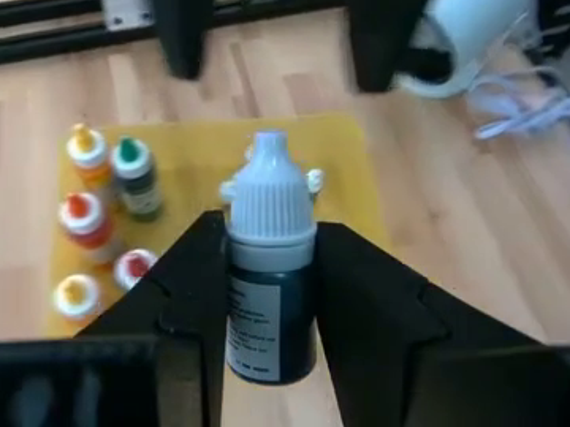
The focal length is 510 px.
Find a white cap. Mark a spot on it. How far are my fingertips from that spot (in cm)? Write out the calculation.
Where the fingertips would meet: pixel (277, 238), depth: about 11.0 cm
White cap: pixel (72, 309), depth: about 32.8 cm
Forward = object depth - fingertip depth = 32.8 - 11.0 = 21.8 cm
Right of the fingertips: about -11.1 cm
Down from the fingertips: about 8.4 cm
Straight-line distance = sqrt(forward^2 + right^2 + down^2) = sqrt(21.8^2 + (-11.1)^2 + 8.4^2) = 25.9 cm
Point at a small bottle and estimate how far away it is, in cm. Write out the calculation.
Location: (132, 154)
Edges: (117, 183), (156, 175)
Size in the image = sqrt((156 - 117)^2 + (183 - 175)^2) = 40 px
Real size: about 3.0 cm
Depth = focal length * real size / size in the image = 510 * 3.0 / 40 = 38.2 cm
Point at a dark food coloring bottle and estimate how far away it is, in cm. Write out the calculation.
Location: (273, 225)
Edges: (271, 132), (271, 383)
Size in the image = 383 - 132 = 251 px
Real size: about 4.7 cm
Depth = focal length * real size / size in the image = 510 * 4.7 / 251 = 9.5 cm
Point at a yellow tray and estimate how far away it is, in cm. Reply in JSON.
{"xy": [198, 149], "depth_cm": 50.0}
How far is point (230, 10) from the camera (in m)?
0.573
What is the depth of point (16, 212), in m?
0.465
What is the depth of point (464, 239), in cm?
46.0
